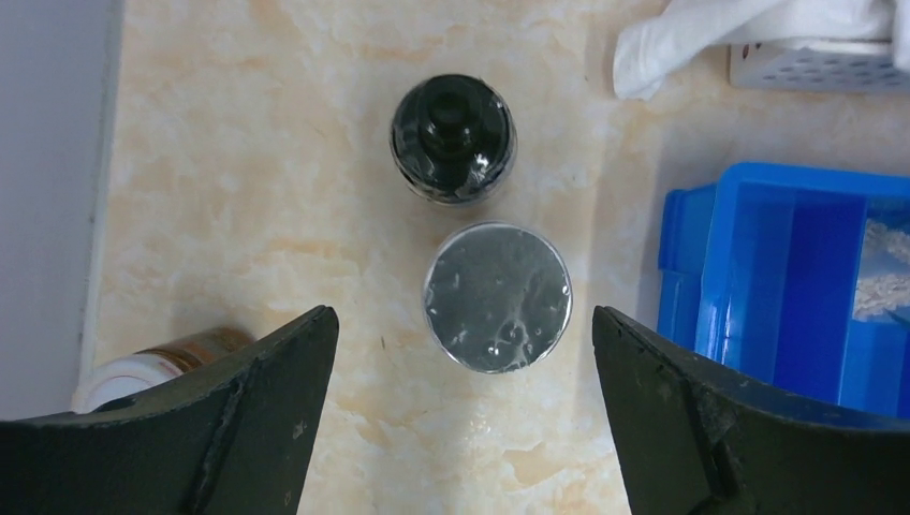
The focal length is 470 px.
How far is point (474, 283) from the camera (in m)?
0.169
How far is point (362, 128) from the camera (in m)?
0.321
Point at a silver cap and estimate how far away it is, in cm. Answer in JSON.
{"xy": [497, 287], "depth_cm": 16.9}
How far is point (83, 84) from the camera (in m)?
0.329
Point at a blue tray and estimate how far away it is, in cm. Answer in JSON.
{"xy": [763, 233], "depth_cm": 31.0}
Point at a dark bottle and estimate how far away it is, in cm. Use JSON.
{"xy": [453, 128], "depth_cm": 18.0}
